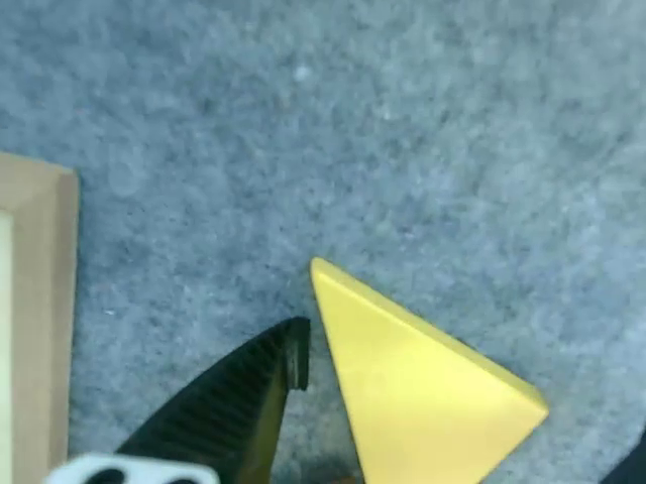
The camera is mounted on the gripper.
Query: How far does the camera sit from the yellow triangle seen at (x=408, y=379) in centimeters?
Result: 10.8 cm.
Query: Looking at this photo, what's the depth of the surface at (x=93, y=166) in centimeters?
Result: 10.2 cm.
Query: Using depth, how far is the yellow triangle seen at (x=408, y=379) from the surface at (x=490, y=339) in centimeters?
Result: 2.4 cm.
